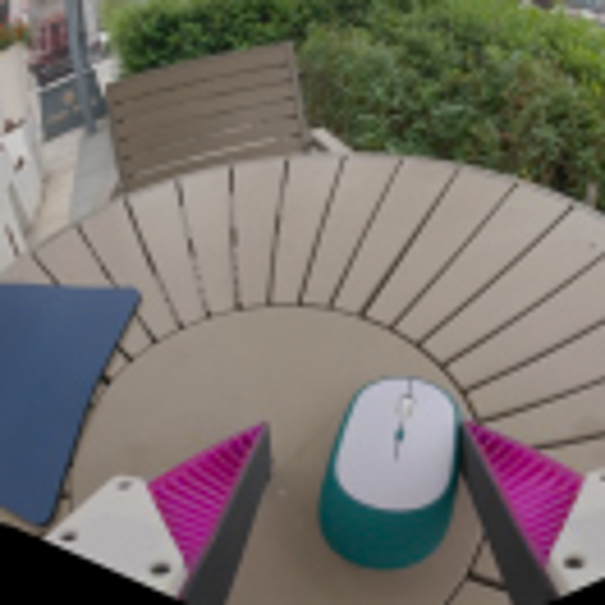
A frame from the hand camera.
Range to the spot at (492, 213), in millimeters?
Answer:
around 350 millimeters
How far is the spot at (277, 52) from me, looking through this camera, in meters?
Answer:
around 0.829 meters
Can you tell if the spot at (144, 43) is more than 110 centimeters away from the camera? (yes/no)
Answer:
yes
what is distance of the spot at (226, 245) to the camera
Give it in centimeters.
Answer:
around 35.3 centimeters
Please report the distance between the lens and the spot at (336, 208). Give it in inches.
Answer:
around 14.9 inches
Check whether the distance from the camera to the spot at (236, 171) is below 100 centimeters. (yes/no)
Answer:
yes
